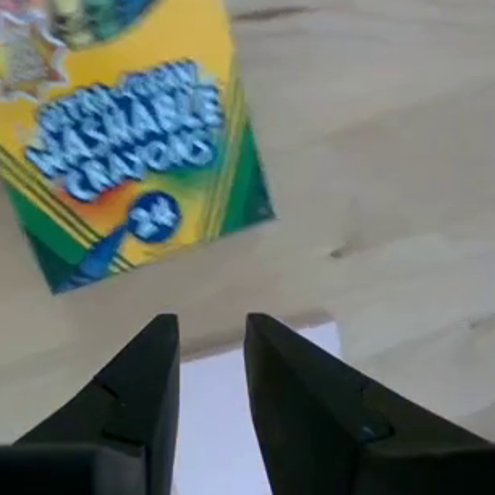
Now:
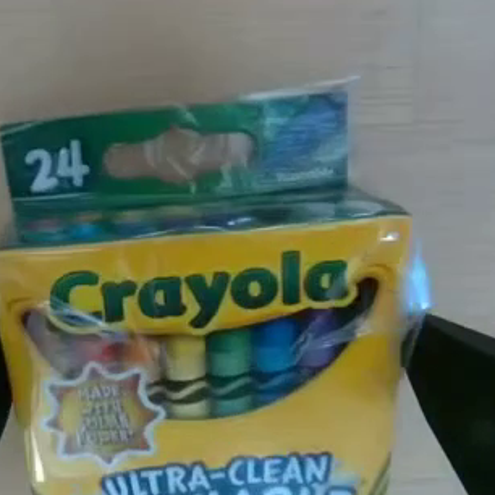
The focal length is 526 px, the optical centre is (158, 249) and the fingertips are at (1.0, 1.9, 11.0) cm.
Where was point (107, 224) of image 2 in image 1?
out of view
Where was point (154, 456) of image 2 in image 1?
[68, 86]
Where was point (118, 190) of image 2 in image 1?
out of view
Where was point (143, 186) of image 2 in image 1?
out of view
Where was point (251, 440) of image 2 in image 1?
[132, 58]
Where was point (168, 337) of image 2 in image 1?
out of view
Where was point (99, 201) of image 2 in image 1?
out of view
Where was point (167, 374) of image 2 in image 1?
[56, 11]
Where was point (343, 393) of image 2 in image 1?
[186, 7]
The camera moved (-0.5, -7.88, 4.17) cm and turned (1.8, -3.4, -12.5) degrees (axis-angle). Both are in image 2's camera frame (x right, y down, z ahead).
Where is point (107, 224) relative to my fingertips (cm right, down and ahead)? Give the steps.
Same point in image 1: out of view, so can't triangulate
Estimated depth: about 9.2 cm
Right of the camera = (x - centre x) * depth / focal length = (107 - 158) * 9.2 / 526 = -0.9 cm
Down from the camera = (y - centre y) * depth / focal length = (224 - 249) * 9.2 / 526 = -0.4 cm
From the fingertips = (right, down, depth) - fingertips = (-0.9, -0.4, 9.2) - (1.0, 1.9, 11.0) = (-1.9, -2.3, -1.8) cm
Between the fingers? no
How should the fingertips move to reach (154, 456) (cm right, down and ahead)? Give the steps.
Same point in image 1: (68, 86)
Lens distortion: small
With the camera's turn undone = (68, 86) rotated by (-1.8, 3.4, 12.5) degrees = (135, 93)
Shift in y = 93 - 456 = -363 px
Pixels from centre = 93 - 249 = -156 px
Depth = (focal length * move down - pixels from centre * move ahead) / shift = (526 * (-7.88) - (-156) * 4.17) / (-363) = (-4144.88 - (-650.52)) / (-363) = -3494.36 / (-363) = 9.6 cm
Right of the camera = (x - centre x) * depth / focal length = (154 - 158) * 9.6 / 526 = -0.1 cm
Down from the camera = (y - centre y) * depth / focal length = (456 - 249) * 9.6 / 526 = 3.8 cm
From the fingertips = (right, down, depth) - fingertips = (-0.1, 3.8, 9.6) - (1.0, 1.9, 11.0) = (-1.1, 1.9, -1.4) cm
Between the fingers? maybe
